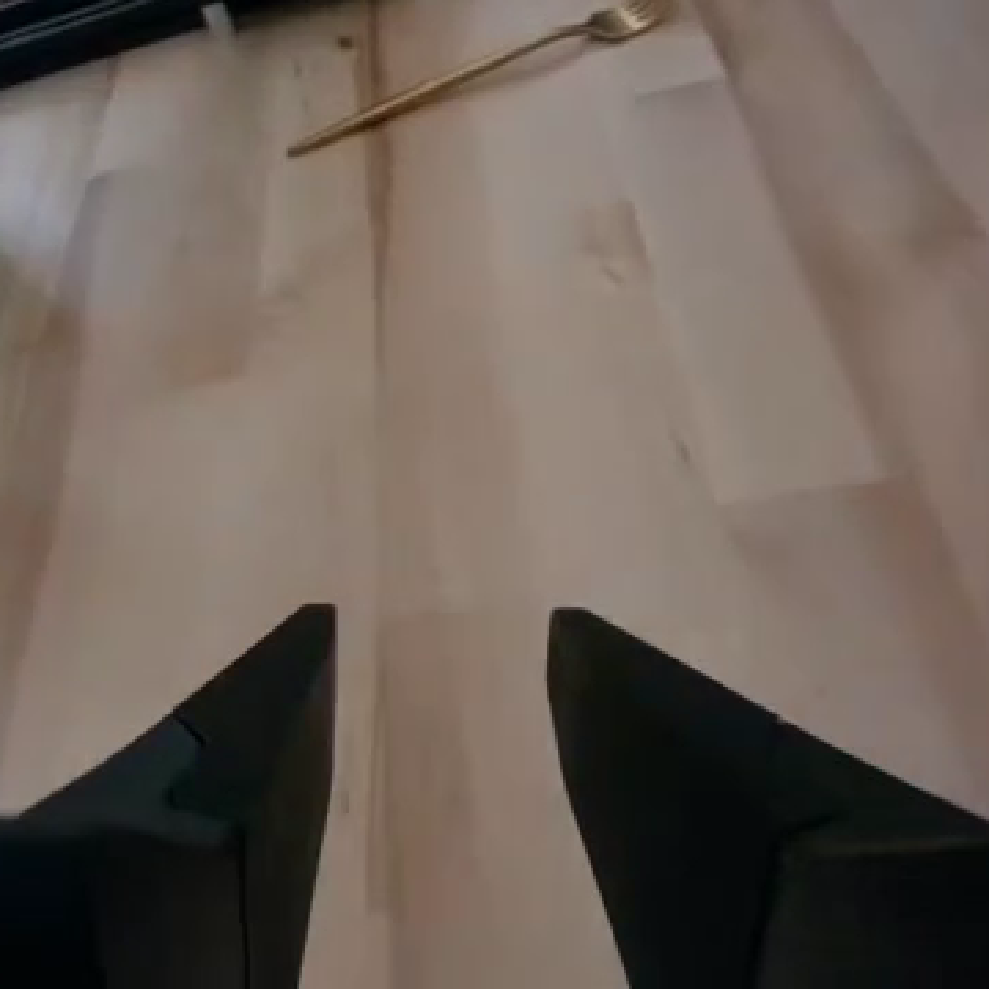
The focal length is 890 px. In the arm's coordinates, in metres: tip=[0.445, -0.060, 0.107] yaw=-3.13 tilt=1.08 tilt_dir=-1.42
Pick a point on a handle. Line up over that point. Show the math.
Handle: at (435, 86)
Where the gripper would land: (561, 915)
Offset right in the picture ~ -0.005 m
Offset up in the picture ~ 0.325 m
Picture right, in the arm's axes = (cos(yaw), sin(yaw)) = (cos(-3.13), sin(-3.13)) = (-1.000, -0.012)
Picture up, in the arm's axes = (-sin(yaw), cos(yaw)) = (0.012, -1.000)
Move = offset right * picture right + offset up * picture up = -0.005 * (-1.000, -0.012) + 0.325 * (0.012, -1.000) = (0.009, -0.325) m
New position = tip + move = (0.445, -0.060) + (0.009, -0.325) = (0.454, -0.385) m
Distance to move = sqrt(0.009**2 + (-0.325)**2) = 0.325 m
Lined up before the move (within 0.02 m)? 0.325 >= 0.02, so no
